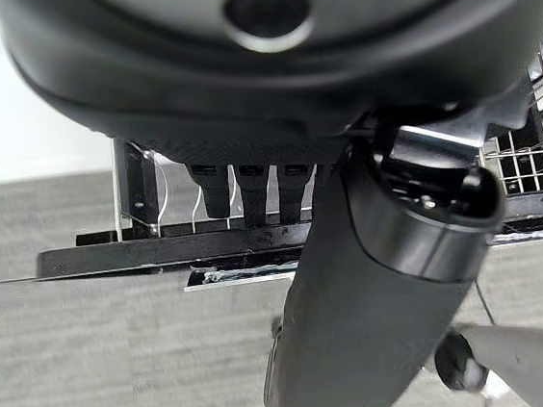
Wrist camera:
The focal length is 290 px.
does point [365, 216] sit closer to the lens than point [91, 381] does
[1] No
[2] Yes
[2]
Can you tell how far point [532, 352] is from the camera?
[1] 57.0 cm
[2] 32.4 cm
[2]
What depth would a depth sensor at the camera report for point [163, 391]?
[1] 75.5 cm
[2] 165.1 cm
[1]
quick q: point [160, 342] farther from cam than point [451, 376]?
[1] No
[2] Yes
[2]
